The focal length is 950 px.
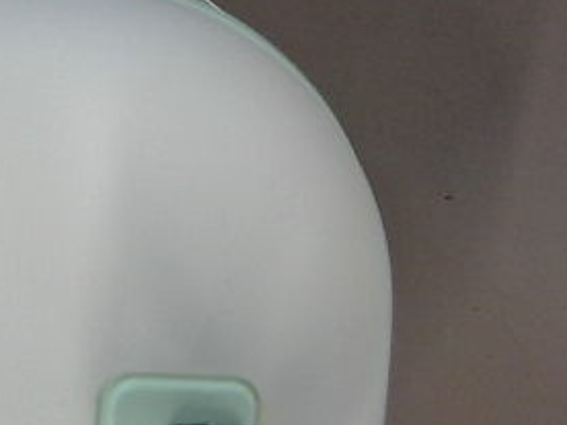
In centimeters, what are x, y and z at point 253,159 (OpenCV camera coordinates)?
(-0.5, -0.9, 15.5)

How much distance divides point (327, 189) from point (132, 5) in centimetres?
4.5

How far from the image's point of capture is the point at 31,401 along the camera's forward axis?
15.1cm

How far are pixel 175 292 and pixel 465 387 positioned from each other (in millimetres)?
239

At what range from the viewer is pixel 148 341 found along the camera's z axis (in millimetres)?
152

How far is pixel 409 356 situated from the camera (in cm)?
36.4

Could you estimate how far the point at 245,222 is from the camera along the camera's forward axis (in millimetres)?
154

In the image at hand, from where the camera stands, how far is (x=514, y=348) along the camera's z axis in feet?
1.205

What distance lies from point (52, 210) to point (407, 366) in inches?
9.50

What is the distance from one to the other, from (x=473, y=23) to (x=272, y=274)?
0.650ft

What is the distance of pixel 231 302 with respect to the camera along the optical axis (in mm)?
155

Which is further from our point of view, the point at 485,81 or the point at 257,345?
the point at 485,81

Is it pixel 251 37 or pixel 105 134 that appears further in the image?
pixel 251 37

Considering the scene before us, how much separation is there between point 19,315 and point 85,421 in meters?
0.021

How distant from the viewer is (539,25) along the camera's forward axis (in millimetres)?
332

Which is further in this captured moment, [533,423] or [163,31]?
[533,423]

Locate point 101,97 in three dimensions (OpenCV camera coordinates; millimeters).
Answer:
(-28, -18, 145)

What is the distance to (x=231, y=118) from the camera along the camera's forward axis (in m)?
0.154

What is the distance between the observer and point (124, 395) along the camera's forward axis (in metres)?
0.152

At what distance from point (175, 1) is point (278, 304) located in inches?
2.13

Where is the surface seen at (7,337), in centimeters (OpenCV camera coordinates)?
(-4.3, 2.0, 14.8)

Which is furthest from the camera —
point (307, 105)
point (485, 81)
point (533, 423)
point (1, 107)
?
point (533, 423)

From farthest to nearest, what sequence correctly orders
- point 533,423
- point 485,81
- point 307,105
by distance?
1. point 533,423
2. point 485,81
3. point 307,105
